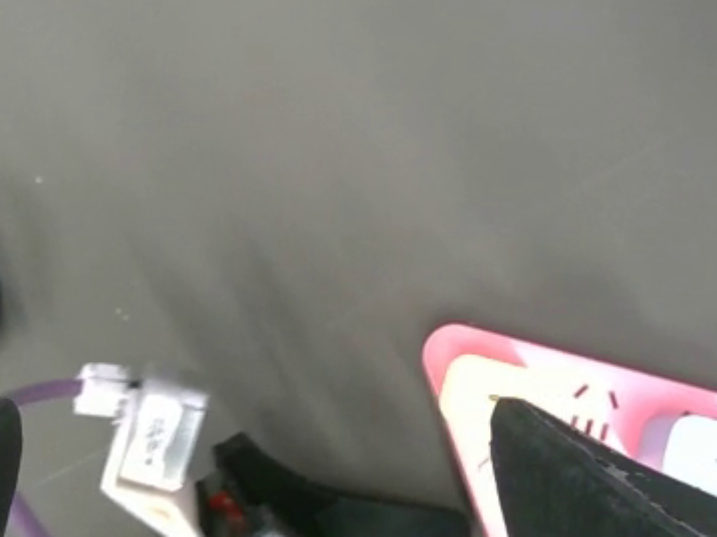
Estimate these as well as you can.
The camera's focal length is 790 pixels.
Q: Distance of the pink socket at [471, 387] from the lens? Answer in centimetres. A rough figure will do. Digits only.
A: 34
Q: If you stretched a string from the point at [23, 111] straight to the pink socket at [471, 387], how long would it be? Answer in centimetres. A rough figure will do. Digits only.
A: 28
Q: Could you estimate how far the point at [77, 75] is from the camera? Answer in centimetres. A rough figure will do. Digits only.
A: 41
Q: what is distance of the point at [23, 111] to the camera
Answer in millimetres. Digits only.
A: 412
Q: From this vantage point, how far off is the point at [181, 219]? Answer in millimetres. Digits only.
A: 402
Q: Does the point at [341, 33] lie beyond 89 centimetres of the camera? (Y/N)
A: N
